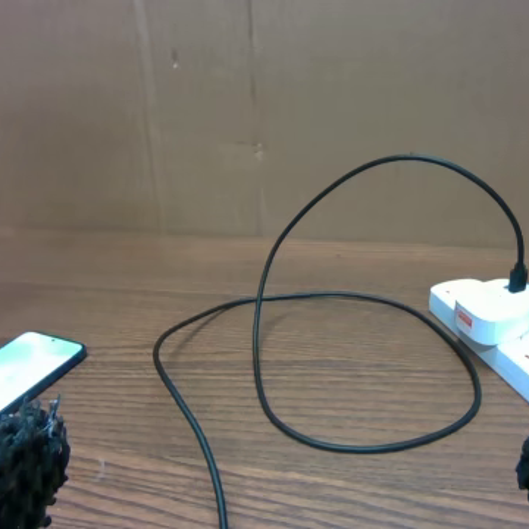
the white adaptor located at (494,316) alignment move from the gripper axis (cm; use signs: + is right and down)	(15, 12)
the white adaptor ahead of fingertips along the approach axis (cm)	25
